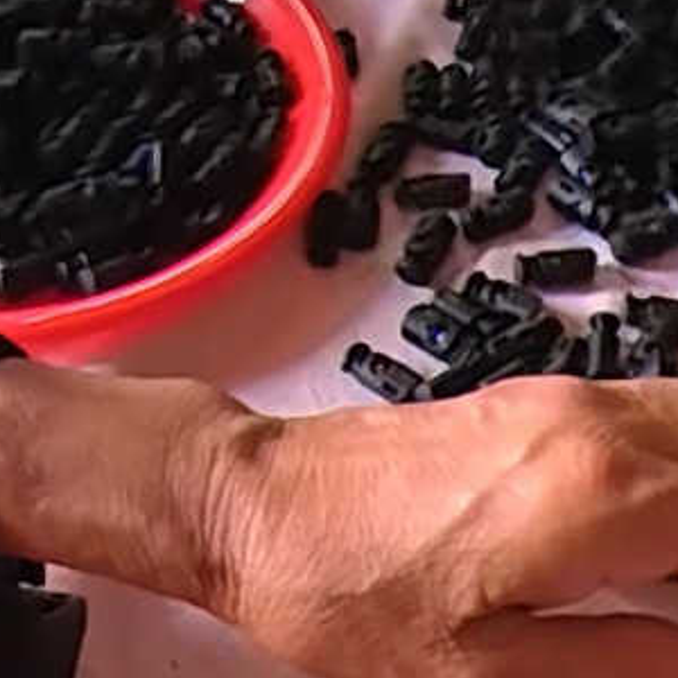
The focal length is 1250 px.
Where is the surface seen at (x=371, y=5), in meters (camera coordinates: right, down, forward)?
(0.013, -0.141, 0.549)

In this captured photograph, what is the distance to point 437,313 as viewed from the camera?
423 millimetres

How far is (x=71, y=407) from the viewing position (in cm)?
27.1

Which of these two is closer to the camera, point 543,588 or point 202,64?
point 543,588

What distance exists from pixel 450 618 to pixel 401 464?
0.034m

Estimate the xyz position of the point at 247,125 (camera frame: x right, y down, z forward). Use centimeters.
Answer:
(-3.4, -7.9, 47.1)

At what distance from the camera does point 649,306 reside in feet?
1.396

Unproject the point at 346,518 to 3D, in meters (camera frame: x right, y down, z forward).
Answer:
(0.002, 0.037, 0.258)

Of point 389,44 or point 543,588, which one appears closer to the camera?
point 543,588

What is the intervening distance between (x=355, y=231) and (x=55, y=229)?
0.350ft

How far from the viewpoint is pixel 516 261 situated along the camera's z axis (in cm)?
44.6

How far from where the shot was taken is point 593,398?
0.868 ft

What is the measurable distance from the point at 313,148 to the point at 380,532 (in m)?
0.235

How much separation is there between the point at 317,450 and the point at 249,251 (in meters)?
0.169

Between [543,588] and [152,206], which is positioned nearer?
[543,588]

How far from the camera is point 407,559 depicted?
25.3 centimetres

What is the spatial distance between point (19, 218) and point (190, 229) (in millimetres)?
60

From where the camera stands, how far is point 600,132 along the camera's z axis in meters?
0.468

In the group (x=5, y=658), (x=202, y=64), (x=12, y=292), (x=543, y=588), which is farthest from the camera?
(x=202, y=64)

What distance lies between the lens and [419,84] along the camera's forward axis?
0.496 metres

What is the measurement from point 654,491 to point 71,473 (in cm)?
11.9

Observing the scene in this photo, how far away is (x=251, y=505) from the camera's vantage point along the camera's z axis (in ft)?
0.866

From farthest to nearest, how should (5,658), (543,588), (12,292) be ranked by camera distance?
(12,292)
(5,658)
(543,588)
